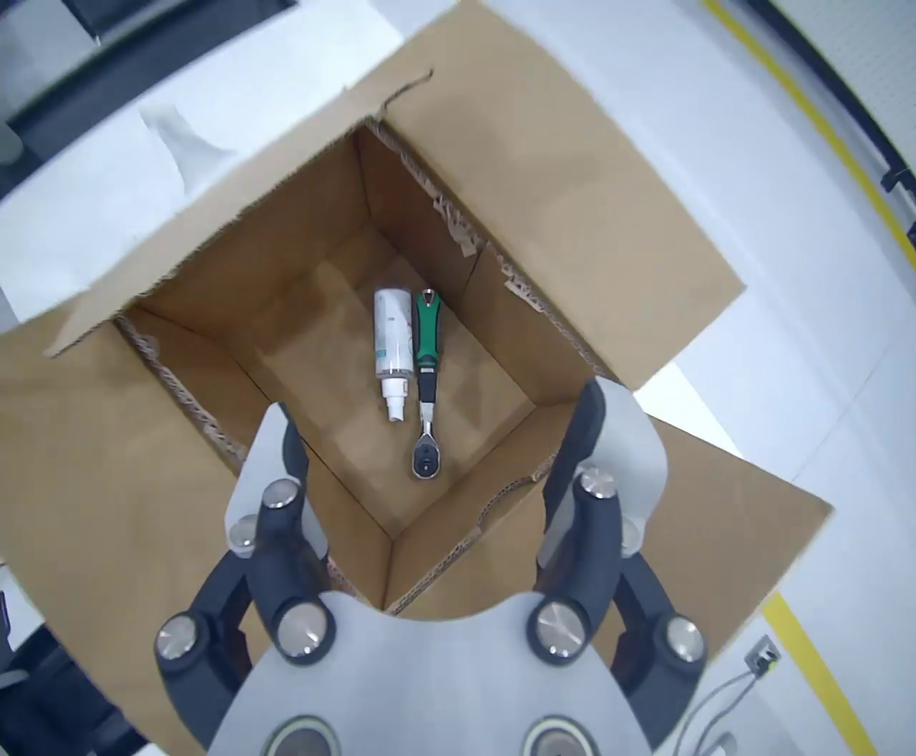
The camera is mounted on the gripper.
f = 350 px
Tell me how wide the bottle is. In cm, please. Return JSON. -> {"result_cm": 3.7}
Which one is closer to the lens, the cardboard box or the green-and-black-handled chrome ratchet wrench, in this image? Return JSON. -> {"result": "cardboard box"}
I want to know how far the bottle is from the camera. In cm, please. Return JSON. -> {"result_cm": 34.8}
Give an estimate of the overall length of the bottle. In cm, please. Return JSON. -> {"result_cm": 13.5}
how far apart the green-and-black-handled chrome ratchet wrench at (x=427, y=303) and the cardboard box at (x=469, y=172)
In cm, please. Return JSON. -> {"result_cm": 15.0}
